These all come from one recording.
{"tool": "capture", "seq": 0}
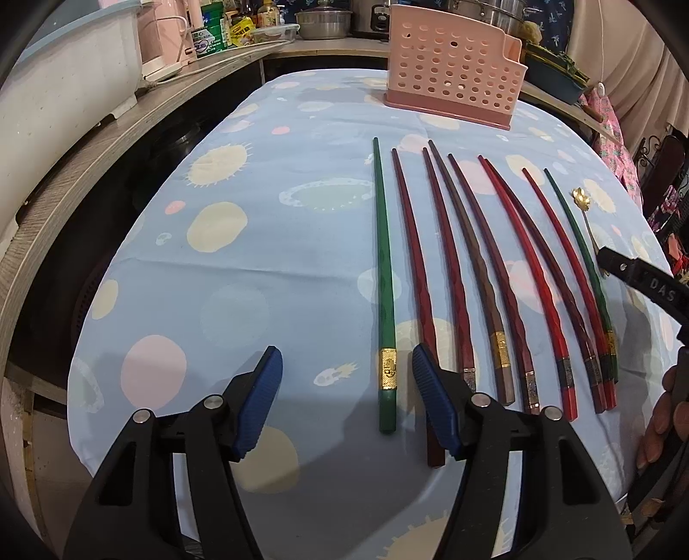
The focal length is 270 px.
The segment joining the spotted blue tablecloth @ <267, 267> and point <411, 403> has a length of 10.7 cm.
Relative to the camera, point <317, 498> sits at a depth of 8.4 cm.
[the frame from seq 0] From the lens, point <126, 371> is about 10.9 cm away.
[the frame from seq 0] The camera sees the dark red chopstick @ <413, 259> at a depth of 15.1 cm.
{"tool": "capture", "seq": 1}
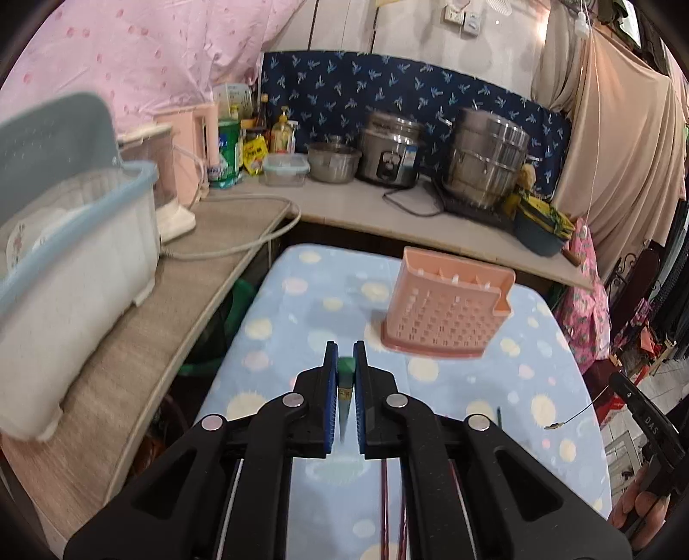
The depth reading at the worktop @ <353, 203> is 73.6 cm.
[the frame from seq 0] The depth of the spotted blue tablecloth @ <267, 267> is 14.9 cm.
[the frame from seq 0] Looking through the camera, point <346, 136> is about 23.1 cm away.
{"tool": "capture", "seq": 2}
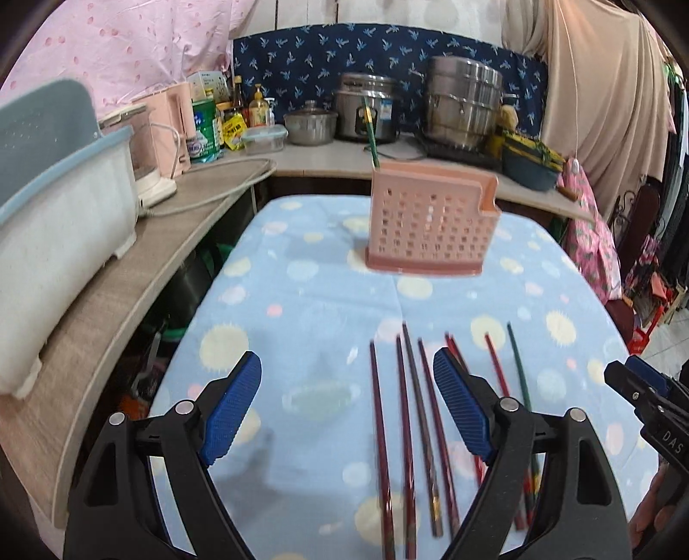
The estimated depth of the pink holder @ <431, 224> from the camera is 32.1 cm.
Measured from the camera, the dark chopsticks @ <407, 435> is 20.3 cm away.
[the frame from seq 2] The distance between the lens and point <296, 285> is 34.8 cm.
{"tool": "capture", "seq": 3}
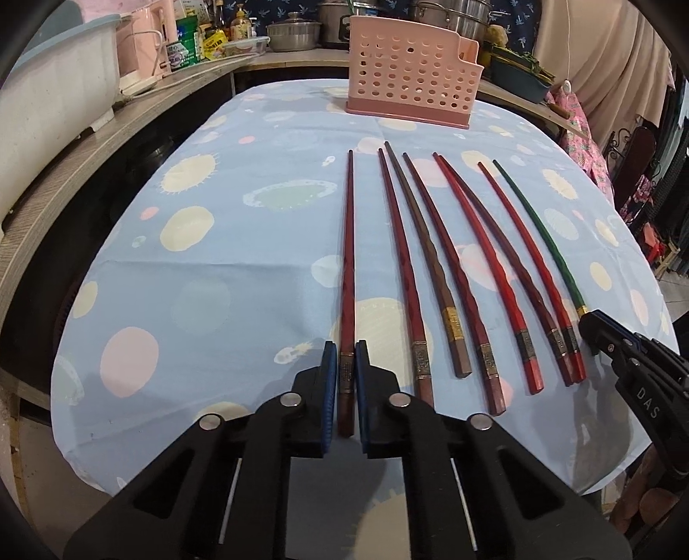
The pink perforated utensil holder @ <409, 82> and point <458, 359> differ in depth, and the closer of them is point <458, 359>.
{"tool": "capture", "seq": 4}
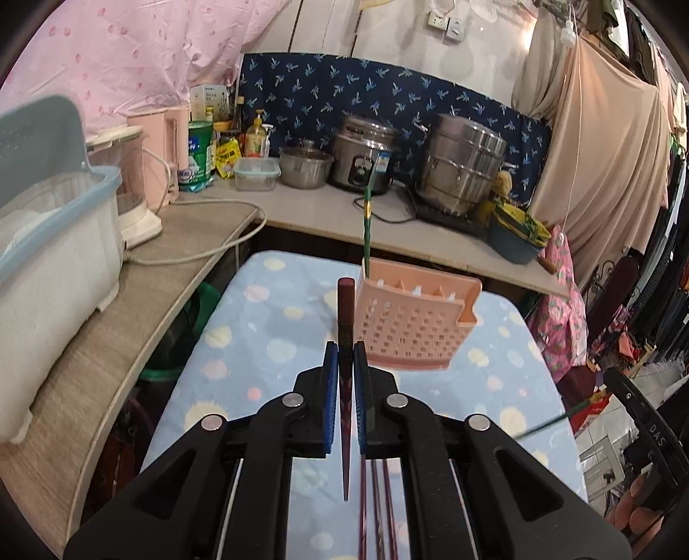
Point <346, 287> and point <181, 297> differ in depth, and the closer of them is point <346, 287>.
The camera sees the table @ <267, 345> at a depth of 37.7 cm.
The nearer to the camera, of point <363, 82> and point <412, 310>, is point <412, 310>.
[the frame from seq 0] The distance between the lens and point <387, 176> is 19.6 cm.
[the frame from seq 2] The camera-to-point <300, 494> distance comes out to 16.1 cm.
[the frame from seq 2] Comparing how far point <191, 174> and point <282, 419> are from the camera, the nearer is point <282, 419>.
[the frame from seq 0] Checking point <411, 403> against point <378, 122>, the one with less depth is point <411, 403>.
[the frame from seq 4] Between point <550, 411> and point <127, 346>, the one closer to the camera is point <127, 346>.
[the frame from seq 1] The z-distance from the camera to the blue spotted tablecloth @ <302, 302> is 45.0 cm.
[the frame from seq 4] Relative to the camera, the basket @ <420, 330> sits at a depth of 34.7 cm.
